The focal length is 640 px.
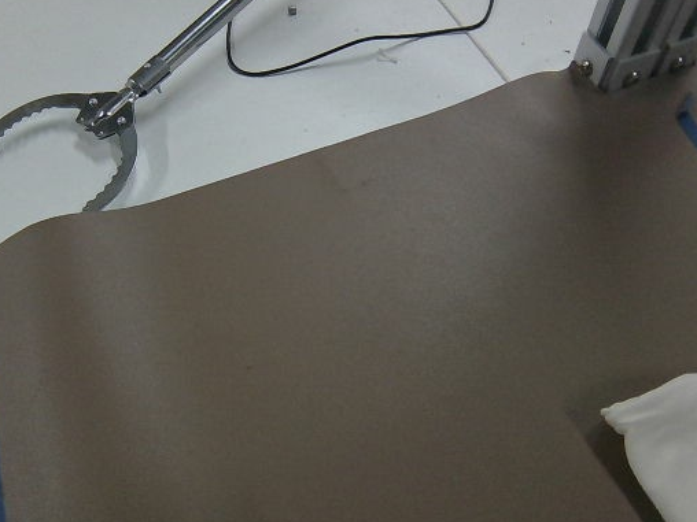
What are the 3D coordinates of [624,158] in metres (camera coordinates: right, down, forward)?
(0.152, -0.056, 0.364)

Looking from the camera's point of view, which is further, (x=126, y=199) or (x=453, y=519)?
(x=126, y=199)

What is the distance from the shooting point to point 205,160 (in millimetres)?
509

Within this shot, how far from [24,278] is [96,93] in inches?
9.82

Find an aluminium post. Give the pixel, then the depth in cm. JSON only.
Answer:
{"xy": [644, 29], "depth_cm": 35.8}

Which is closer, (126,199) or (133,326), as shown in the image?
(133,326)

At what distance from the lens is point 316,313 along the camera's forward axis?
309 mm

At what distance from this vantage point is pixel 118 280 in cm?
32.0

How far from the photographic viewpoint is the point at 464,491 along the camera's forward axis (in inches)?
10.27

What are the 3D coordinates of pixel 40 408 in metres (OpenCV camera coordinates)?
(-0.140, 0.067, 0.280)

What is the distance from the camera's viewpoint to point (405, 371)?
0.956ft

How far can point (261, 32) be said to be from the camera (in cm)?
59.9

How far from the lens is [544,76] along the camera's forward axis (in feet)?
1.31

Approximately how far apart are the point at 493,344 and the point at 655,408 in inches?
2.84

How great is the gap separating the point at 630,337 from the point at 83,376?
0.26 meters

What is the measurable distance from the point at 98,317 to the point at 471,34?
17.22 inches

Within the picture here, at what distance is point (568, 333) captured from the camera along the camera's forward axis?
0.30 metres

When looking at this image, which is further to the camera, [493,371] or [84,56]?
[84,56]
